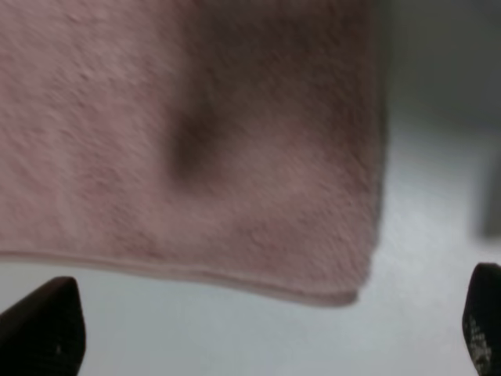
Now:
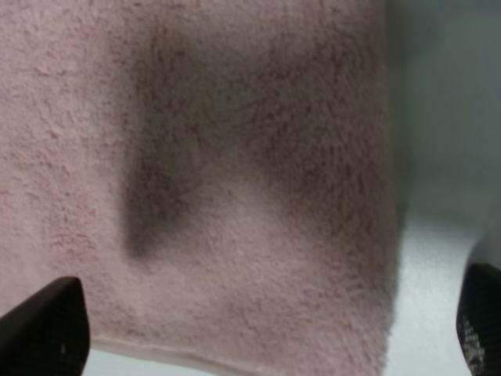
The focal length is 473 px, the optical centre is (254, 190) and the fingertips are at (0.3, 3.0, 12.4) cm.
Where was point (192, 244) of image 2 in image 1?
[207, 174]
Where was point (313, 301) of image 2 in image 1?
[310, 219]
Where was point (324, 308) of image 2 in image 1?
[319, 225]
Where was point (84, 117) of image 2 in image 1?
[113, 60]
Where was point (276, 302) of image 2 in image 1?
[279, 222]
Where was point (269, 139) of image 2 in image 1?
[275, 79]
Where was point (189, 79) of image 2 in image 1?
[206, 26]
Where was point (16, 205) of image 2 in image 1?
[50, 142]
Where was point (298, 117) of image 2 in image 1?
[299, 59]
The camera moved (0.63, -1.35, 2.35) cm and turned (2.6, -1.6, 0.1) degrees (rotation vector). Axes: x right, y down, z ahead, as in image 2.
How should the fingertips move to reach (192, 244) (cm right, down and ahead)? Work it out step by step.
In image 1: (207, 174)
Lens distortion: small
With the camera's turn undone = (207, 174) rotated by (-2.6, 1.6, -0.1) degrees = (220, 196)
Shift in y = 196 - 244 = -48 px
Pixels from centre = 196 - 190 = 6 px
Depth = (focal length · move down - pixels from centre · move ahead) / shift = (473 · (-1.35) - 6 · 2.35) / (-48) = (-638.55 - 14.1) / (-48) = -652.65 / (-48) = 13.6 cm
Right of the camera = (x - centre x) · depth / focal length = (192 - 254) · 13.6 / 473 = -1.8 cm
Down from the camera = (y - centre y) · depth / focal length = (244 - 190) · 13.6 / 473 = 1.6 cm
From the fingertips = (right, down, depth) - fingertips = (-1.8, 1.6, 13.6) - (0.3, 3.0, 12.4) = (-2.1, -1.4, 1.2) cm
Between the fingers? no
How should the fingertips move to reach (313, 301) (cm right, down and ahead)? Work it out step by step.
In image 1: (310, 219)
Lens distortion: small
With the camera's turn undone = (310, 219) rotated by (-2.6, 1.6, -0.1) degrees = (324, 241)
Shift in y = 241 - 301 = -60 px
Pixels from centre = 241 - 190 = 51 px
Depth = (focal length · move down - pixels from centre · move ahead) / shift = (473 · (-1.35) - 51 · 2.35) / (-60) = (-638.55 - 119.85) / (-60) = -758.4 / (-60) = 12.6 cm
Right of the camera = (x - centre x) · depth / focal length = (313 - 254) · 12.6 / 473 = 1.6 cm
Down from the camera = (y - centre y) · depth / focal length = (301 - 190) · 12.6 / 473 = 3.0 cm
From the fingertips = (right, down, depth) - fingertips = (1.6, 3.0, 12.6) - (0.3, 3.0, 12.4) = (1.3, 0.0, 0.2) cm
Between the fingers? yes
